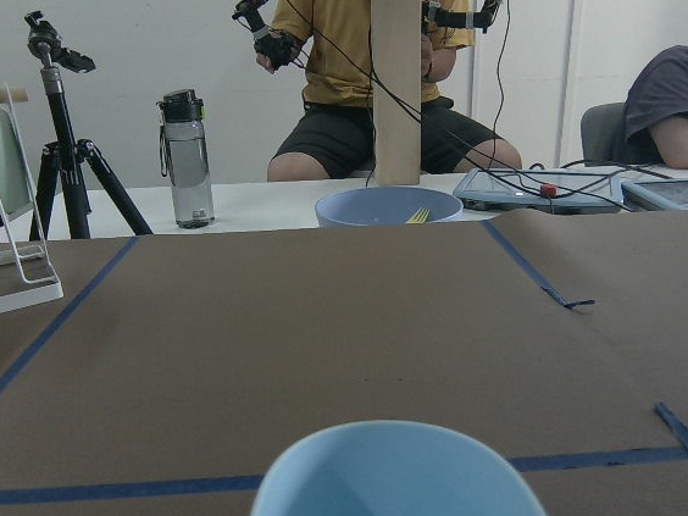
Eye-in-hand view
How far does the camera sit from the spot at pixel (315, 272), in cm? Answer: ~53.3 cm
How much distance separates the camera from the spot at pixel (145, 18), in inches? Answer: ~88.0 in
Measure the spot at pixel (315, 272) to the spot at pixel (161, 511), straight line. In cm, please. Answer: ~29.1 cm
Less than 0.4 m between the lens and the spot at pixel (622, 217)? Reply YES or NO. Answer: NO
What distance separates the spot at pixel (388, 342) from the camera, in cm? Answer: ~40.8 cm
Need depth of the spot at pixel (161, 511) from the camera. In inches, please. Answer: ~10.6 in
